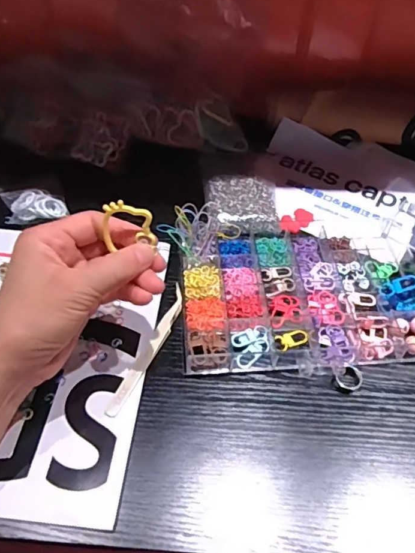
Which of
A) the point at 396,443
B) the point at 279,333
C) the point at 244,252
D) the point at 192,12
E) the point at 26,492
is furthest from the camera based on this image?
the point at 192,12

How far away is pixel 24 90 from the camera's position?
1.674ft

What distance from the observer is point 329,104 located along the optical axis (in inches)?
20.72

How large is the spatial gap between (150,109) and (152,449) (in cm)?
36.1

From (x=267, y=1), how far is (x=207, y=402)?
16.71 inches

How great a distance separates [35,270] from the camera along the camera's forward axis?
0.958 ft

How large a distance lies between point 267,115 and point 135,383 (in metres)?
0.345

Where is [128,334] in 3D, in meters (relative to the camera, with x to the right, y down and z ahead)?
(-0.065, 0.047, 0.382)

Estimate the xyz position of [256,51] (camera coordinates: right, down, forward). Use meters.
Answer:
(0.057, -0.257, 0.524)

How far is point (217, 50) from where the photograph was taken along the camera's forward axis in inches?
20.46

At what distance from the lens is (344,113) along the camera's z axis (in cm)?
52.7

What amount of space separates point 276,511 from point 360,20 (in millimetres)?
481

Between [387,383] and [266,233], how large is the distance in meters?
0.171

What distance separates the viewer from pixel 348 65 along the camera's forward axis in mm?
522

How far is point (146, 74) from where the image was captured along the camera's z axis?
19.91 inches

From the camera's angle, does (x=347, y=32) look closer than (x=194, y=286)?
No

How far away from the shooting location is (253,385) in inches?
14.28

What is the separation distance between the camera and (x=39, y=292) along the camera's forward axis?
0.283 meters

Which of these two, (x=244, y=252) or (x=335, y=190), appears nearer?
(x=244, y=252)

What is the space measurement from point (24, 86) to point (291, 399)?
43.2cm

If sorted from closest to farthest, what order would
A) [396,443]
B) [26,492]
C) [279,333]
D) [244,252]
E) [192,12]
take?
[26,492] < [396,443] < [279,333] < [244,252] < [192,12]

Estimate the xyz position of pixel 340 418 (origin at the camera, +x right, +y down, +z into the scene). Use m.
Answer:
(0.099, 0.105, 0.349)

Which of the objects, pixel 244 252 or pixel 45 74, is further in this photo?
pixel 45 74
